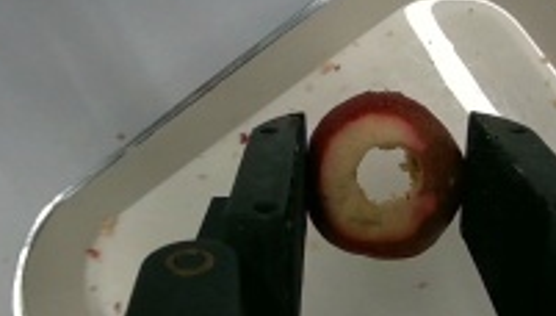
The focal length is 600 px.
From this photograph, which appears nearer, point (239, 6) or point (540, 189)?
point (540, 189)

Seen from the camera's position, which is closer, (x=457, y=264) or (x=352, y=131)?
(x=352, y=131)

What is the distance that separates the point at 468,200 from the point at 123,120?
105 mm

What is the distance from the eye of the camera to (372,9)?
5.77 inches

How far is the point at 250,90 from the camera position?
14.9 centimetres

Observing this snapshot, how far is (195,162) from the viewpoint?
0.160 metres

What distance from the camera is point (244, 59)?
0.141 m

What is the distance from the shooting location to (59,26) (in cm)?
17.5

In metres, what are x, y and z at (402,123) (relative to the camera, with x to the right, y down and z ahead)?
(0.018, -0.005, 0.083)

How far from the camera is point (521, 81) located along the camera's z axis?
0.140 meters

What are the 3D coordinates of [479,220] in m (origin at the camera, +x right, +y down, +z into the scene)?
(0.031, 0.010, 0.090)

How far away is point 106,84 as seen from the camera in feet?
0.559

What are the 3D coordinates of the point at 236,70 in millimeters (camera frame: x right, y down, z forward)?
(-9, -21, 142)

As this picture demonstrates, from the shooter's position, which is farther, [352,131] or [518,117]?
[518,117]

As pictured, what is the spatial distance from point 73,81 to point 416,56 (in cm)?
9.5

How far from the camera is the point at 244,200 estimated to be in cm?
7.6

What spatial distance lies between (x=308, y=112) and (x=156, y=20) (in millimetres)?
51

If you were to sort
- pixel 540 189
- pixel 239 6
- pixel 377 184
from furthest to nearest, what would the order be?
1. pixel 239 6
2. pixel 377 184
3. pixel 540 189

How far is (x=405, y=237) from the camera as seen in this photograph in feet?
0.278

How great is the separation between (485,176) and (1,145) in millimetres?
141

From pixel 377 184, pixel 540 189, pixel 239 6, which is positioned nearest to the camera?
pixel 540 189

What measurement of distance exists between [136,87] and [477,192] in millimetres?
106

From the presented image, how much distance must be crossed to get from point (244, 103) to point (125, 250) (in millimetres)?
50
